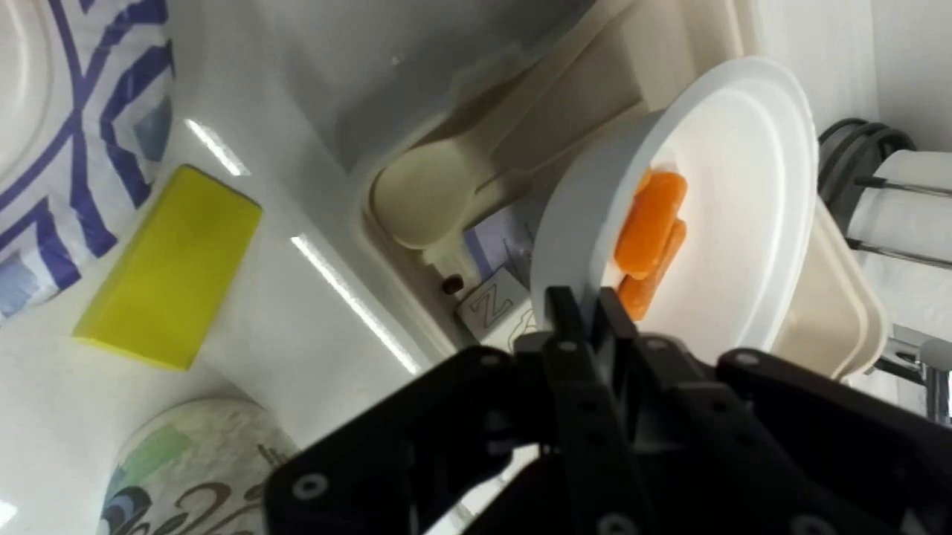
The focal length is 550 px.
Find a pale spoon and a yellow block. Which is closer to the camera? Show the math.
Pale spoon: pixel (423, 192), depth ≈ 21.6 cm
Yellow block: pixel (171, 268), depth ≈ 17.0 cm
Compare the depths: 17.0 < 21.6
Closer: yellow block
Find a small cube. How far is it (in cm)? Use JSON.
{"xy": [491, 307], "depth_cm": 24.2}
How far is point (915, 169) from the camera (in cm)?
35.3
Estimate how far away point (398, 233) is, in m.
0.214
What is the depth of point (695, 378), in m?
0.112
